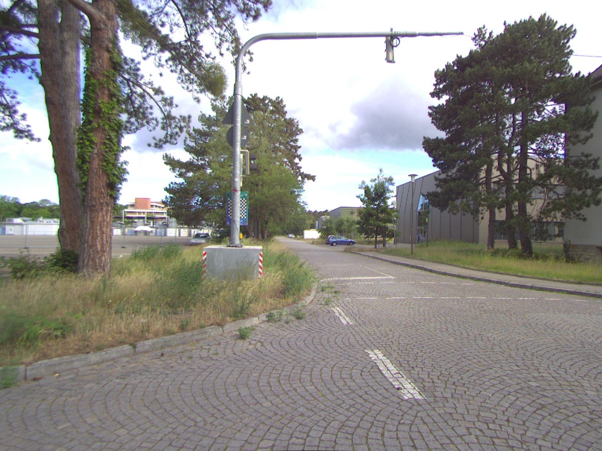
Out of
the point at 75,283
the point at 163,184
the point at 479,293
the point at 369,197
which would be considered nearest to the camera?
the point at 75,283

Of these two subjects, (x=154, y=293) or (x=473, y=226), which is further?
(x=473, y=226)

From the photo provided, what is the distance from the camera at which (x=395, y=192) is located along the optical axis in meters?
36.6

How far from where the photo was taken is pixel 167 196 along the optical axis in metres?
45.5

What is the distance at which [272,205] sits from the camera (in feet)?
124

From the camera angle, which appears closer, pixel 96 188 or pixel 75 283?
pixel 75 283

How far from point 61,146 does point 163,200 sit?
122 feet

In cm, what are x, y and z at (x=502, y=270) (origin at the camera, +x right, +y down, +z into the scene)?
(831, 178, 1503)

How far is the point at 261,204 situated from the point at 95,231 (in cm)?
3344

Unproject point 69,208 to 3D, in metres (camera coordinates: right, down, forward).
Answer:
(-5.77, -0.42, 9.46)

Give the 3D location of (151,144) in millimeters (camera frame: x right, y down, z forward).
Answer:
(-6361, -3313, 15988)

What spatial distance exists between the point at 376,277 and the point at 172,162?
38.4m

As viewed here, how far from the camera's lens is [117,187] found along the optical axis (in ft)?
29.9

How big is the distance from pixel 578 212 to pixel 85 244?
2549cm

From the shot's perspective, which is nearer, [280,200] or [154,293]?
[154,293]

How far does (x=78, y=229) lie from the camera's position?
9.59 m

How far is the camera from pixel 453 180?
2540 cm

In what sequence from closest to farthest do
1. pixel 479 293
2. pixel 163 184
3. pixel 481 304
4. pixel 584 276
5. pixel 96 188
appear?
pixel 481 304 < pixel 96 188 < pixel 479 293 < pixel 584 276 < pixel 163 184

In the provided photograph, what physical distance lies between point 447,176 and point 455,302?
22427mm

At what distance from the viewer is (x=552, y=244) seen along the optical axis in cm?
3469

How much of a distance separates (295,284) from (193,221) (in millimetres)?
38623

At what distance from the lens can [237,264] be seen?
8.67 metres

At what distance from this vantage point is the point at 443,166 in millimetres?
29279
